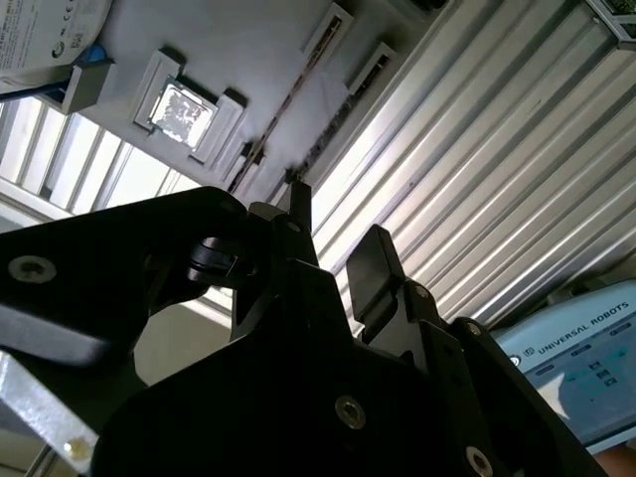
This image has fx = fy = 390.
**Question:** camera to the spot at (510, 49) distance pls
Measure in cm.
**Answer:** ~25.9 cm

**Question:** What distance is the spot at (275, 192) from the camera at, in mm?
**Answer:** ~305 mm

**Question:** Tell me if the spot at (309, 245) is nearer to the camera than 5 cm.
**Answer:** no

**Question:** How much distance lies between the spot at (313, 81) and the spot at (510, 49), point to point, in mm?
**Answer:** ~133 mm

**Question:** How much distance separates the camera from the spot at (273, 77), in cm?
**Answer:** ~26.3 cm

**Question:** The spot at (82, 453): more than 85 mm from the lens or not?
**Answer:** no

